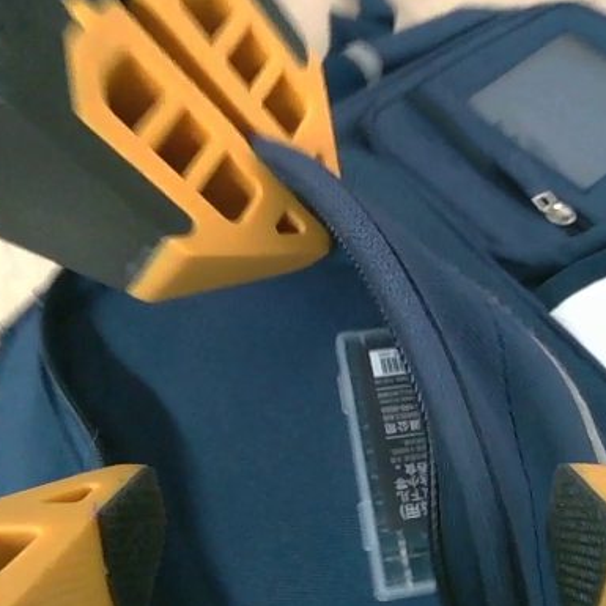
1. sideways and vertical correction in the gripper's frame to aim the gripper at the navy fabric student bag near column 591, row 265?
96 millimeters right / 39 millimeters down.
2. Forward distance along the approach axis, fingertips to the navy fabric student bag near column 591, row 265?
159 millimeters.
